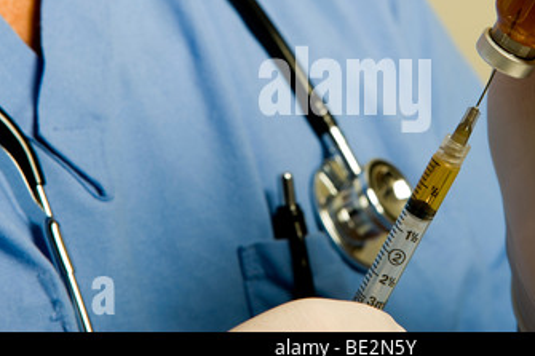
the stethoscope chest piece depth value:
45 cm
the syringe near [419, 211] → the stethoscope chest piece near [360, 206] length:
8 cm
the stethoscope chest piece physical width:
4 cm
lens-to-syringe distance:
38 cm
